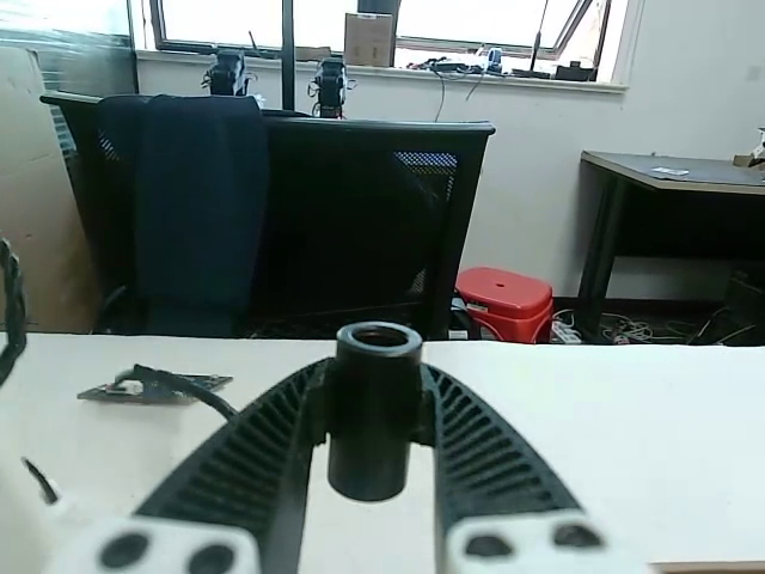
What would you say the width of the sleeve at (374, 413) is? Maybe 2.1 cm.
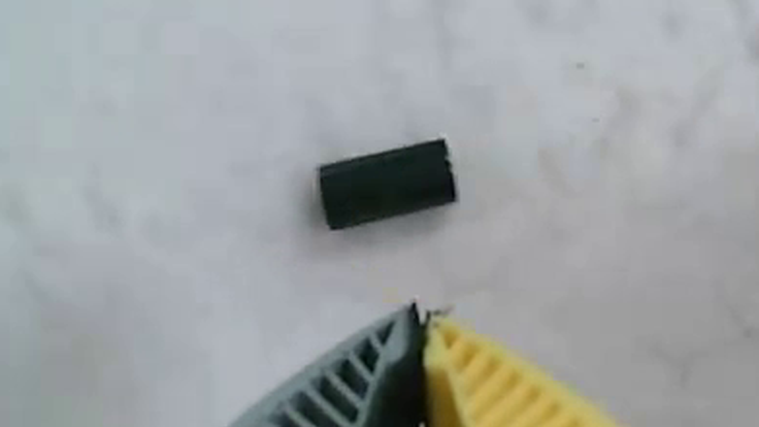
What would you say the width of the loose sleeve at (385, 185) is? Maybe 2.0 cm.
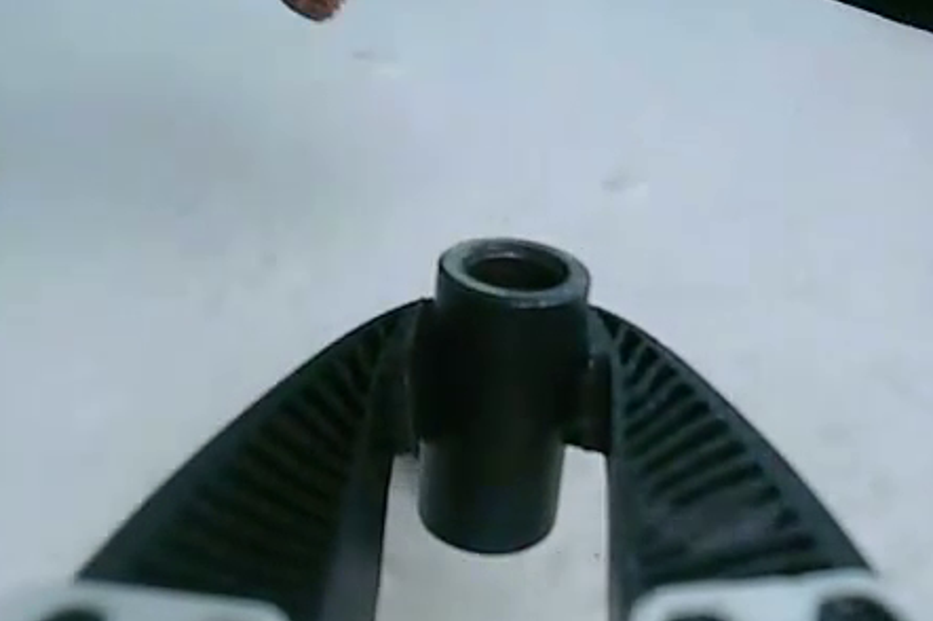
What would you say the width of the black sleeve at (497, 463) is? Maybe 2.2 cm.
